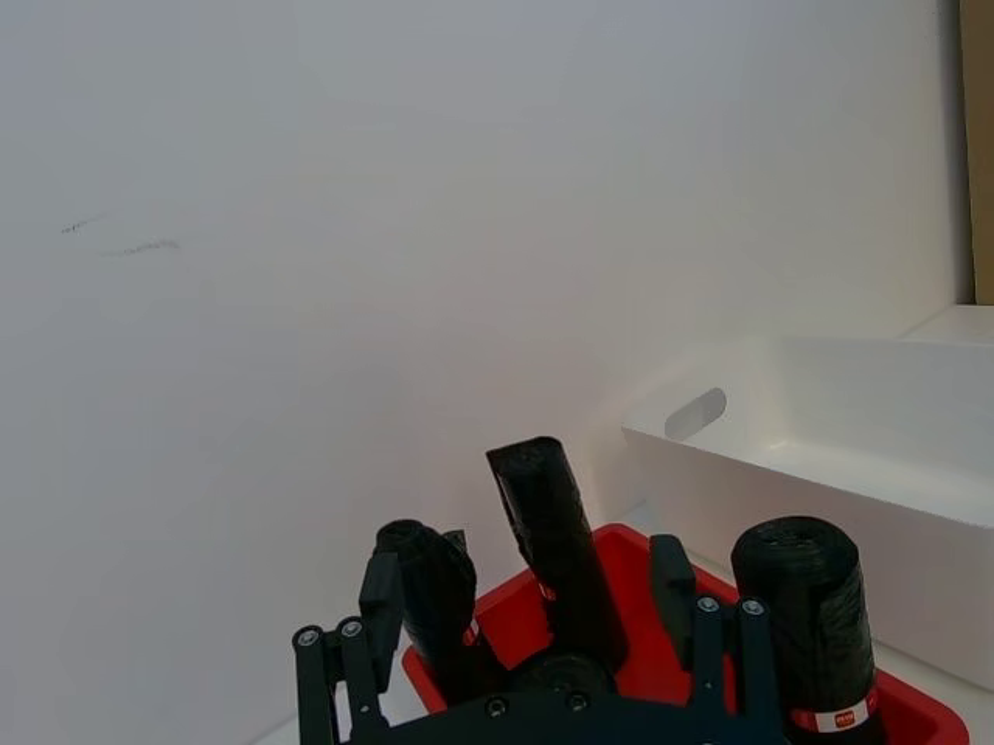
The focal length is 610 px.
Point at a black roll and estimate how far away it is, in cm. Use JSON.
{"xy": [539, 495], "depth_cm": 36.6}
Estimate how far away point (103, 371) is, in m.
0.379
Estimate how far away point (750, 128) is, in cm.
59.5
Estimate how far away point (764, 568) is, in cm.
23.0
